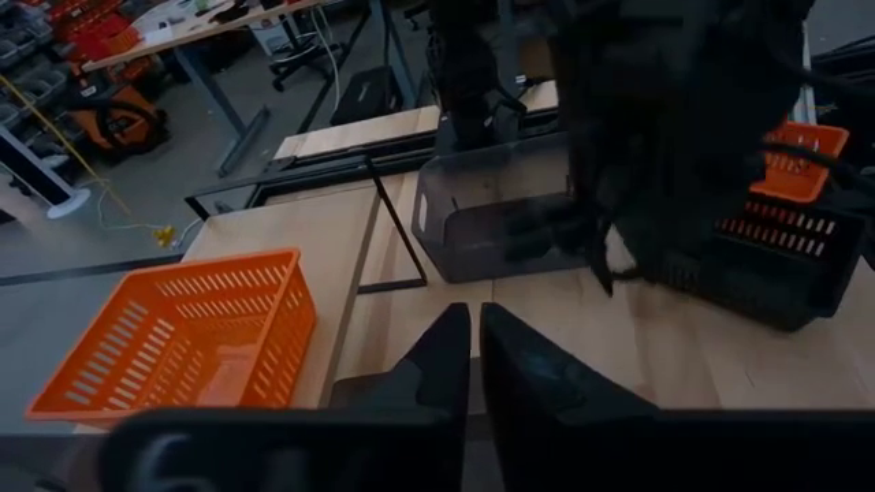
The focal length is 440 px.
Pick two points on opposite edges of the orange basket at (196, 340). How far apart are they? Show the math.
Physical span: about 16.1 cm
Opposite edges: (68, 354), (314, 324)
Apparent span = sqrt((314 - 68)^2 + (354 - 324)^2) = 248 px
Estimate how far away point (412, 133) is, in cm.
73.3
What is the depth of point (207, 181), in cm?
286.3
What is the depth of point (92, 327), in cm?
29.8
